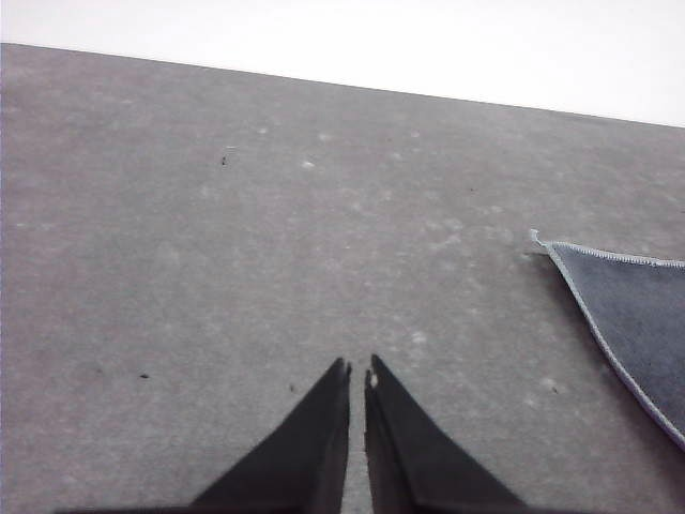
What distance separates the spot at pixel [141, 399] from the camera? About 23.3 cm
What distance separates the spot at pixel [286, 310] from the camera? About 30.0 cm
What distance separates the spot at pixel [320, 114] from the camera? About 58.9 cm
